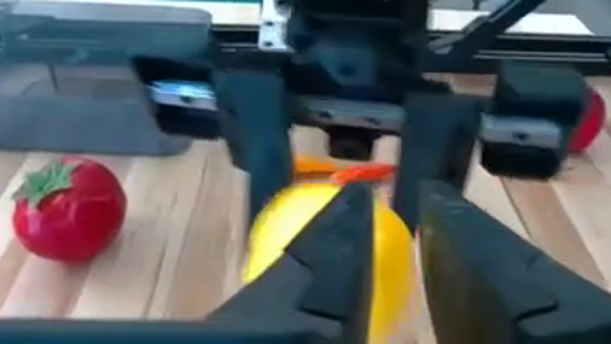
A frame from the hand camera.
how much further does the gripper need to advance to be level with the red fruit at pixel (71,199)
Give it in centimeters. Approximately 21.2 centimeters.
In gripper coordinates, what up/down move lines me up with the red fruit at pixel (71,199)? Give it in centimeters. Down by 11.5 centimeters.
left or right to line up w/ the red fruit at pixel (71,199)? Left.
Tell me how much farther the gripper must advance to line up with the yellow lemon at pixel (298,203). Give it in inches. Approximately 1.9 inches.
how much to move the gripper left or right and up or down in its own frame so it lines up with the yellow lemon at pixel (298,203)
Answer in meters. Left by 0.025 meters / down by 0.025 meters.
